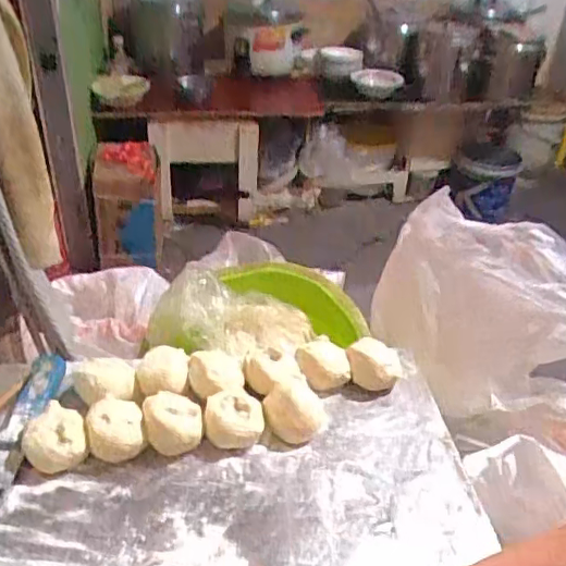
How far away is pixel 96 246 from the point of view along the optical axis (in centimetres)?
187.1

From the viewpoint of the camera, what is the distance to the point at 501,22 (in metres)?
2.332

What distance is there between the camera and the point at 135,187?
77.75 inches

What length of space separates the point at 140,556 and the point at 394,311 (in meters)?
0.704

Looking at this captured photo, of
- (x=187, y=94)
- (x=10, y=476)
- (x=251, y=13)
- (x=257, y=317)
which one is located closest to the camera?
(x=10, y=476)

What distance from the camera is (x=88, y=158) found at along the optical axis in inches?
73.36

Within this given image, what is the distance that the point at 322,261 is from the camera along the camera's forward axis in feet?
8.808

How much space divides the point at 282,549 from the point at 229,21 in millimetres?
1724

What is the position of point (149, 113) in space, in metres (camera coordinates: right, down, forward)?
(-0.405, -0.514, 1.838)

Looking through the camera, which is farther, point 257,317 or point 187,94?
point 187,94

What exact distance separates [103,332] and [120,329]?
3.9 centimetres

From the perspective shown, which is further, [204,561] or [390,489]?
[390,489]

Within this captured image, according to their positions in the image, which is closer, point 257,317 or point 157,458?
point 157,458

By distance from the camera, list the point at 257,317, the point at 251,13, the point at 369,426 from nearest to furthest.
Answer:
the point at 369,426 < the point at 257,317 < the point at 251,13

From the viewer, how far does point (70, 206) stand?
5.955 ft

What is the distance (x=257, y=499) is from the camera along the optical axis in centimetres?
50.3

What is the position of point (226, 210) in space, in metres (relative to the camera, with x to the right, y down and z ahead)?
(-0.205, -0.265, 2.217)

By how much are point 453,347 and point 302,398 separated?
57.5cm

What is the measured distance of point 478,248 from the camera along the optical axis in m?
1.041

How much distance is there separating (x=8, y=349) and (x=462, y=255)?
0.804 metres

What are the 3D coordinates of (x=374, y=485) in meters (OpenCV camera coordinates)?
(0.080, 0.175, 0.523)

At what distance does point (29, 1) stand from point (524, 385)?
4.700 feet

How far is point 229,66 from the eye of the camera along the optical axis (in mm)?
2351
